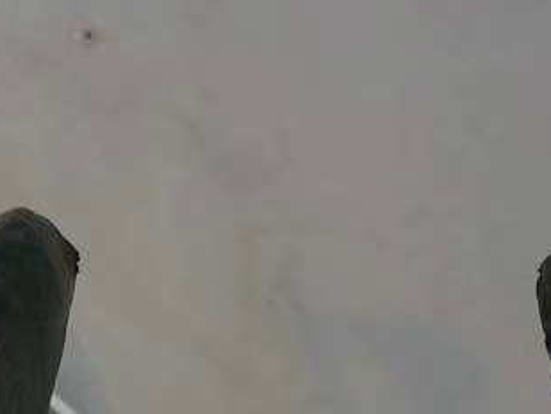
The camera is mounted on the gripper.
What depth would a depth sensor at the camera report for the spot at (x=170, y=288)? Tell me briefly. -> It's roughly 22.1 inches from the lens.
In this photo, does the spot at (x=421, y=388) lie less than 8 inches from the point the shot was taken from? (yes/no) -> no
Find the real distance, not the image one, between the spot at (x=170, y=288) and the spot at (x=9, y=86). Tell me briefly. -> Roughly 8.1 inches in a straight line.
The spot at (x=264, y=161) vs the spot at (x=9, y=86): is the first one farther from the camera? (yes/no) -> no
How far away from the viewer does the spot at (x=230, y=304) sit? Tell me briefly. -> Maybe 20.3 inches.
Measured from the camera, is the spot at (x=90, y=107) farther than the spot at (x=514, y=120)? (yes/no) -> yes
